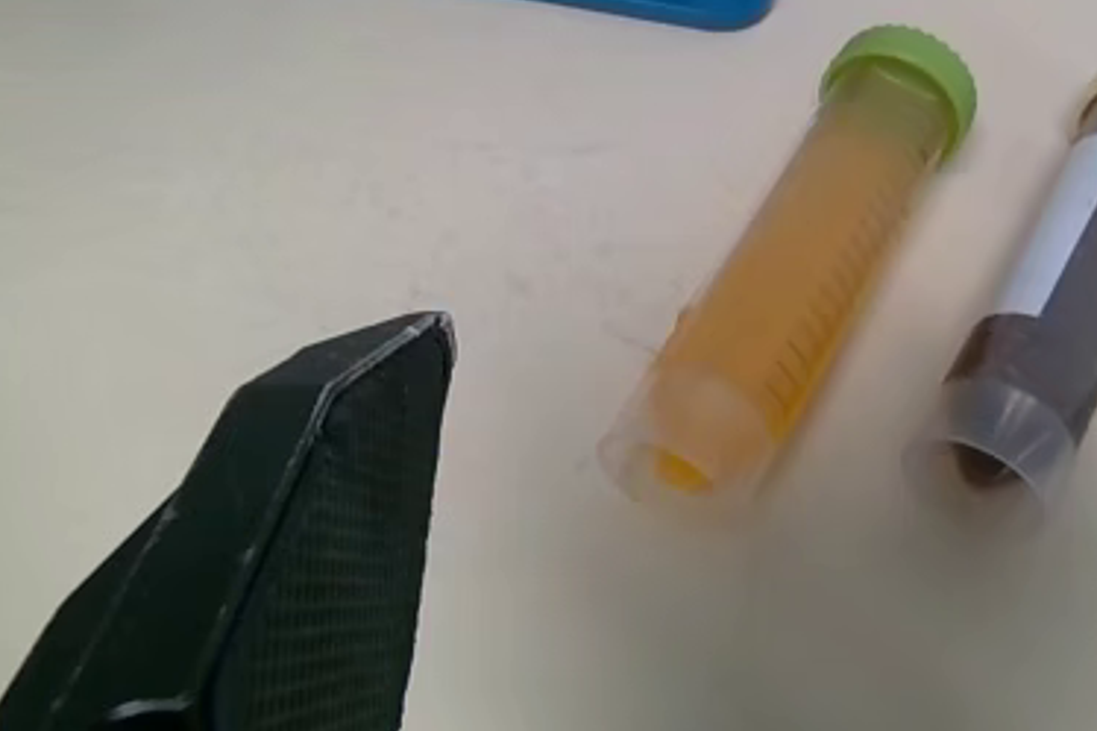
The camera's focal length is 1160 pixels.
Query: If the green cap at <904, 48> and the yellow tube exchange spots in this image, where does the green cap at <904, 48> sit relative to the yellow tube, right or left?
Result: left
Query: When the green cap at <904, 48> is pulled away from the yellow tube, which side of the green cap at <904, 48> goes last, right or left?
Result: left
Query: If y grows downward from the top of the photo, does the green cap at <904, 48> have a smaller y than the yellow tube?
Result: yes
